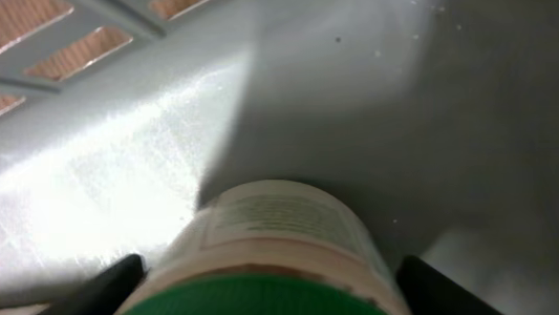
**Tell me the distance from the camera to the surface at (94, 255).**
12.3 cm

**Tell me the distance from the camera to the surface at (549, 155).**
10.7 cm

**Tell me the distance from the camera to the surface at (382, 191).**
11.2 cm

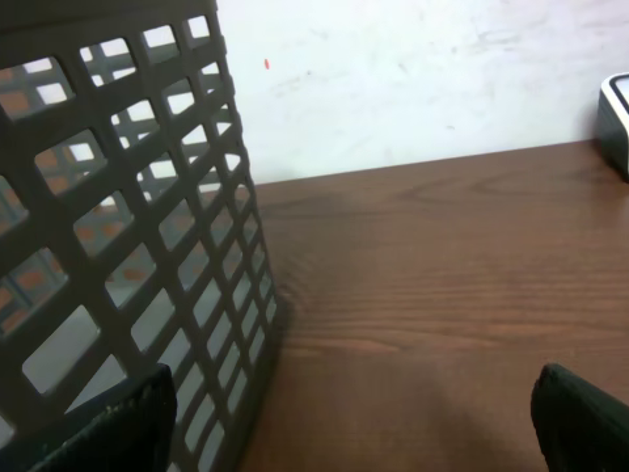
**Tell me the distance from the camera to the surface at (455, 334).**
31.9 cm

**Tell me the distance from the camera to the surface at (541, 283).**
33.9 cm

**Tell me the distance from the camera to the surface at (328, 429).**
28.0 cm

